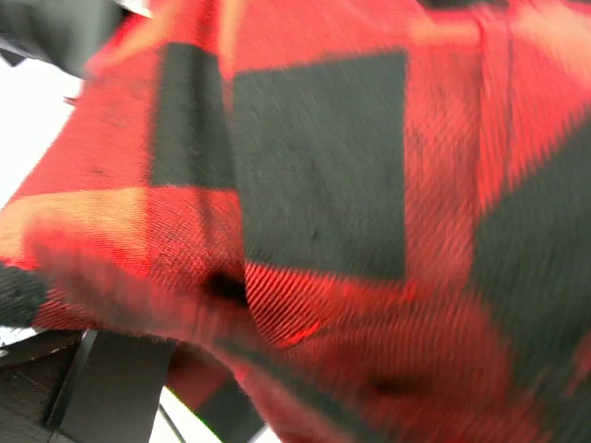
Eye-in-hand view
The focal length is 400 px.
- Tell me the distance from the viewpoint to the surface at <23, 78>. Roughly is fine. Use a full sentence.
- From the lens, the surface at <23, 78> is about 67 cm away.
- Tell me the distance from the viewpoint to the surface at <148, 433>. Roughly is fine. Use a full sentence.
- From the lens, the surface at <148, 433> is about 11 cm away.
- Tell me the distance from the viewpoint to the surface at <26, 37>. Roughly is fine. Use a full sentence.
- From the lens, the surface at <26, 37> is about 16 cm away.
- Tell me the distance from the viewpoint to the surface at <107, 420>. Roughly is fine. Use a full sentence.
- From the lens, the surface at <107, 420> is about 9 cm away.
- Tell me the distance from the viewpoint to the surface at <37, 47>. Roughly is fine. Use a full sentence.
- From the lens, the surface at <37, 47> is about 16 cm away.
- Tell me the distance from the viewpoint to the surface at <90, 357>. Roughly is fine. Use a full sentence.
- From the lens, the surface at <90, 357> is about 8 cm away.
